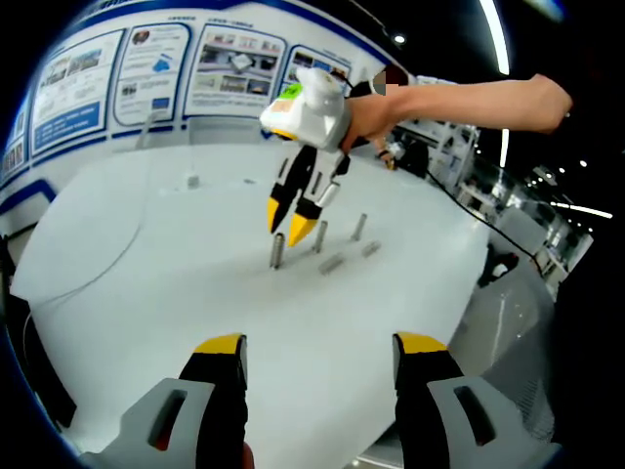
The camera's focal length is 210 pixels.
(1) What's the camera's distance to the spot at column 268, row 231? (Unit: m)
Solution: It's about 0.377 m away.
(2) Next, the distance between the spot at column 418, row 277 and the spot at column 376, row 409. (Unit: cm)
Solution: That's roughly 27.6 cm.
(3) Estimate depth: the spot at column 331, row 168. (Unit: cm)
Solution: Around 21.0 cm.
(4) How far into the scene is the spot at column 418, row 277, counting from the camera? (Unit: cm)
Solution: I'd say 37.1 cm.
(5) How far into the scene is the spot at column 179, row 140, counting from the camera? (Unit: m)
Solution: About 1.556 m.
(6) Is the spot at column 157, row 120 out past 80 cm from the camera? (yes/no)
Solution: Yes.
